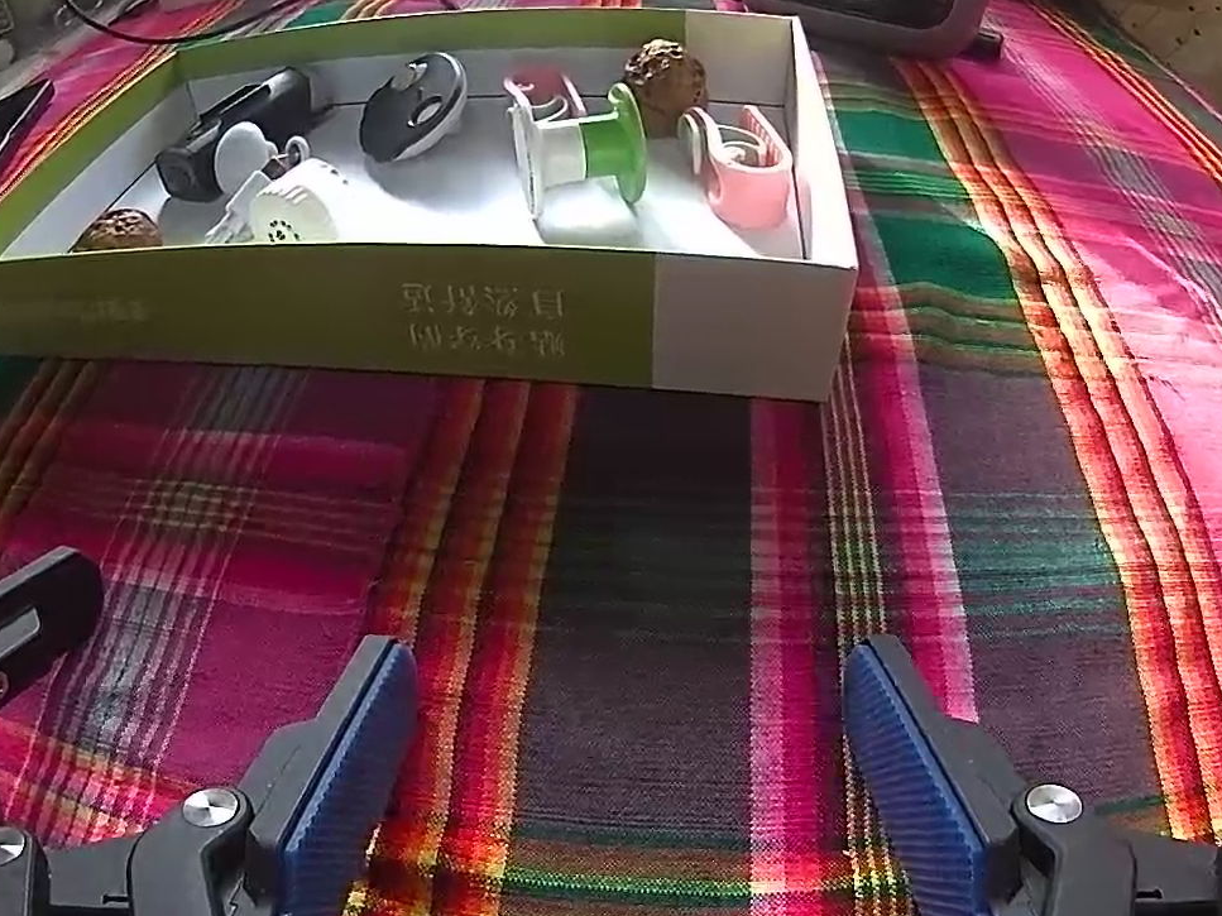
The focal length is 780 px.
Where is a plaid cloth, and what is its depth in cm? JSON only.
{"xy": [1159, 490], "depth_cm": 14.6}
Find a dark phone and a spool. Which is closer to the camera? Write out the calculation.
Dark phone: at (0, 132), depth ≈ 28.1 cm
Spool: at (569, 149), depth ≈ 18.8 cm
Compare the depths: 18.8 < 28.1
Answer: spool
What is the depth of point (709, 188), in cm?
20.5
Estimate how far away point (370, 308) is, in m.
0.151
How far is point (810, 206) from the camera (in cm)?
19.0
